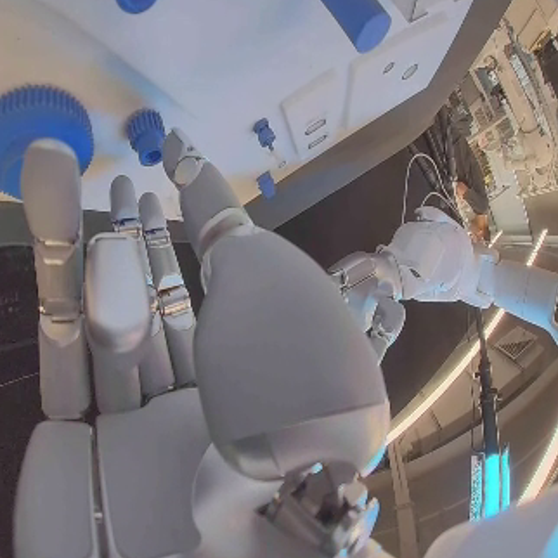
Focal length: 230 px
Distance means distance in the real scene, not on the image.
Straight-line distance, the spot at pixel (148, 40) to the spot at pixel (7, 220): 13.4 centimeters.
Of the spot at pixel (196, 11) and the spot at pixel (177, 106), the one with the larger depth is the spot at pixel (177, 106).
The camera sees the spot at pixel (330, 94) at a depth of 17.1 centimeters.
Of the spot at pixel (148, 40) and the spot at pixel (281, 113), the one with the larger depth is the spot at pixel (281, 113).
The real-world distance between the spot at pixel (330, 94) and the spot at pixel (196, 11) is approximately 13.9 centimeters.
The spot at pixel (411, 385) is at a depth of 125.0 centimeters.
